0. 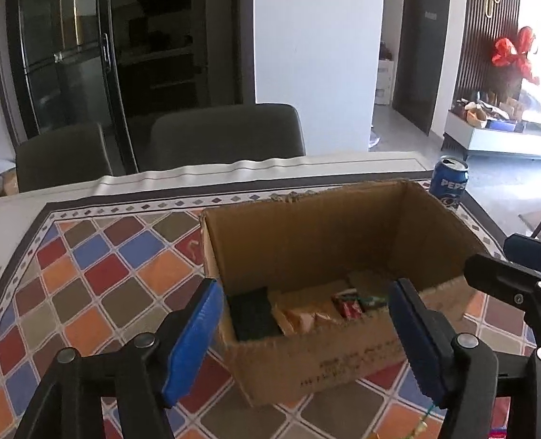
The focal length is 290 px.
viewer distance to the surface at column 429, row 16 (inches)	86
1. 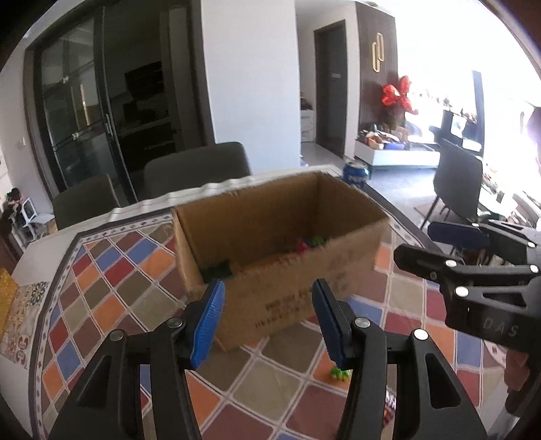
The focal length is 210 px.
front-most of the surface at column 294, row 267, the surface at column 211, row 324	surface at column 211, row 324
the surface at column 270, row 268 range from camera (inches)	7
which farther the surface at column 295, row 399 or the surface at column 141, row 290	surface at column 141, row 290
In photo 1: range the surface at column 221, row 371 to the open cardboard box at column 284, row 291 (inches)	6
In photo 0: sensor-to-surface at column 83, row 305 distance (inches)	14
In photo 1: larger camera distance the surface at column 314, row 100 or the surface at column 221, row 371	surface at column 314, row 100
